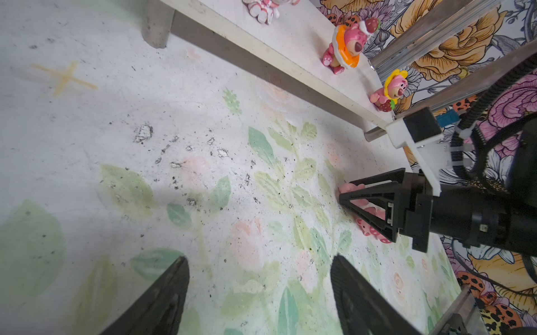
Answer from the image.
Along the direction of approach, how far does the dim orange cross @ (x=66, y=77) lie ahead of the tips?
approx. 8.7 centimeters
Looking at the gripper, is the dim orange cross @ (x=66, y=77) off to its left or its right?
left
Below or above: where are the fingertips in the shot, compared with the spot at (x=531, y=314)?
above
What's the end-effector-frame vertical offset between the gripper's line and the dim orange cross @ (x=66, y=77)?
up 7.7 centimeters
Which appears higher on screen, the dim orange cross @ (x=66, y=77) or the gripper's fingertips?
the dim orange cross @ (x=66, y=77)
